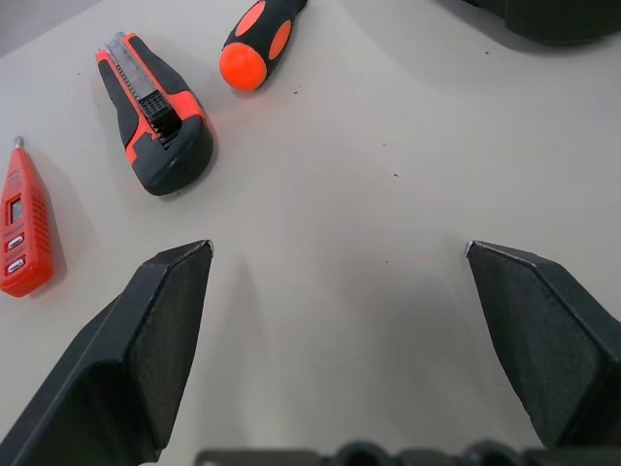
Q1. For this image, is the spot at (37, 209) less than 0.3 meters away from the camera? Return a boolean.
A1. true

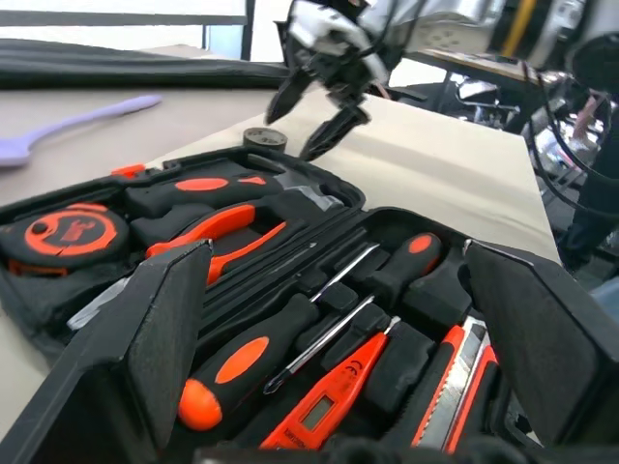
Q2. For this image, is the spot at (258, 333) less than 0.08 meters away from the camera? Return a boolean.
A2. false

